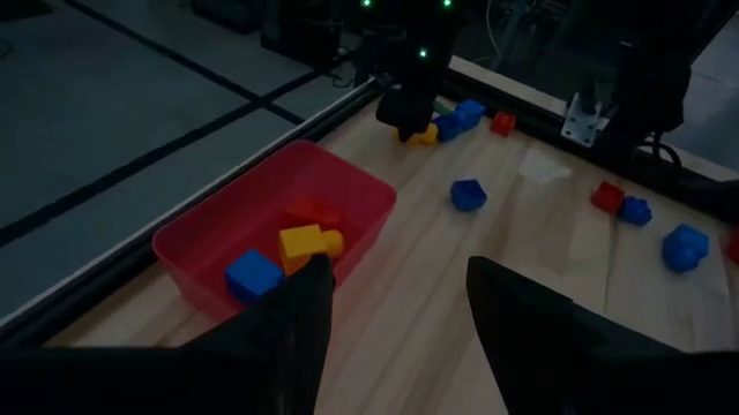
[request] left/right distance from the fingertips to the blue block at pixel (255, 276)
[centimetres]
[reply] left by 10.7
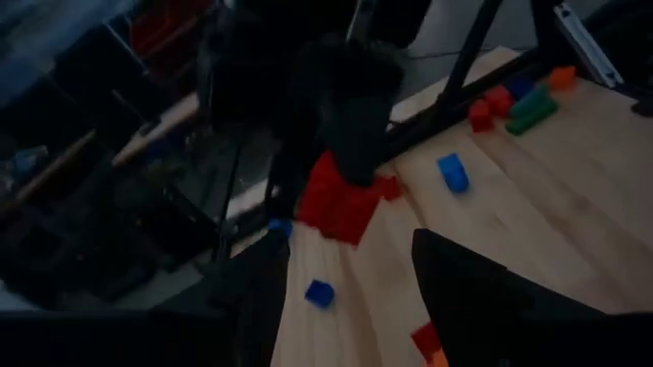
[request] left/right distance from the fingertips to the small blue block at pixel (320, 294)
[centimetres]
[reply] left by 2.3
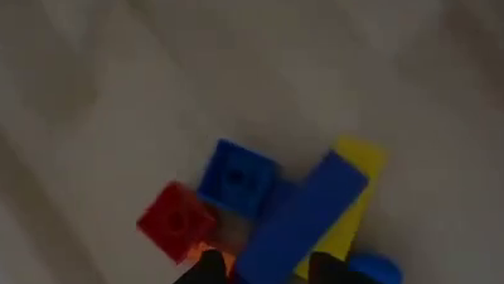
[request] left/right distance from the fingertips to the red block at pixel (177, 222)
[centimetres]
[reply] left by 4.4
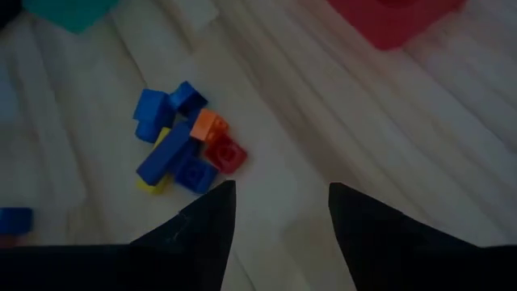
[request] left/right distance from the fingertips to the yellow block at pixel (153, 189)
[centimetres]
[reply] left by 12.9
